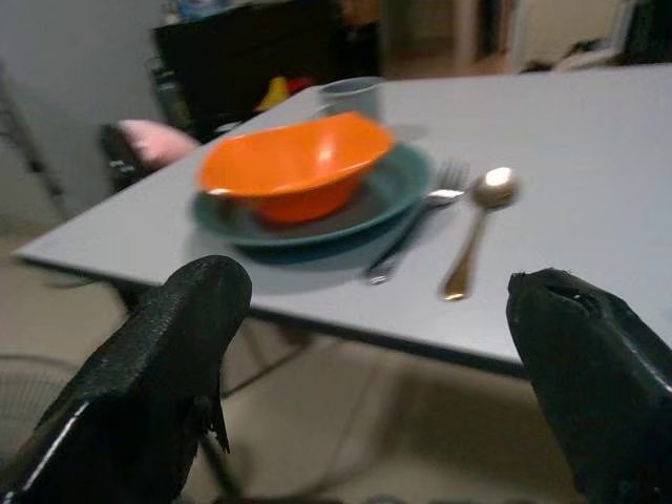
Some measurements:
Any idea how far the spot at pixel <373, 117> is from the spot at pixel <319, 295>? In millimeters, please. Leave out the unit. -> 298
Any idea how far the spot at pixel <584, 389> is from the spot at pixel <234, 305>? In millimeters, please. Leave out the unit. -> 70
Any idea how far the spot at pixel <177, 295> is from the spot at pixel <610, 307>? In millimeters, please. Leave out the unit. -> 75
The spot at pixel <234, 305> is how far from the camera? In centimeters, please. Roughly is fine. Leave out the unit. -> 9
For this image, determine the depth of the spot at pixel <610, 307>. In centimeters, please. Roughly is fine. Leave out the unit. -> 7
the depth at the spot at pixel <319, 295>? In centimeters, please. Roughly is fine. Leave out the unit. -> 33
